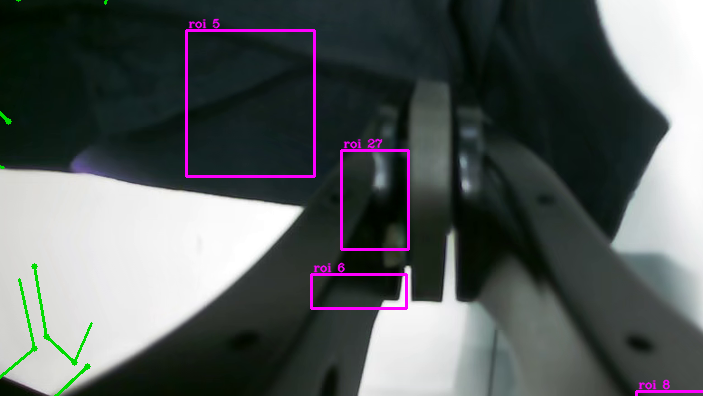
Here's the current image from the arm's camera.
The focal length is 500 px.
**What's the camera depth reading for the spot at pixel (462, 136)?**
Roughly 9.5 cm from the viewpoint.

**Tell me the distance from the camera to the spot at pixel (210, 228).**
25.9 cm from the camera.

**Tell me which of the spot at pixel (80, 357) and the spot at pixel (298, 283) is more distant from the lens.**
It would be the spot at pixel (80, 357).

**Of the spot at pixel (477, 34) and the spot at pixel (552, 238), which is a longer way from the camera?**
the spot at pixel (477, 34)

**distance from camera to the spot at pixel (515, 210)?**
It's about 7.9 cm away.

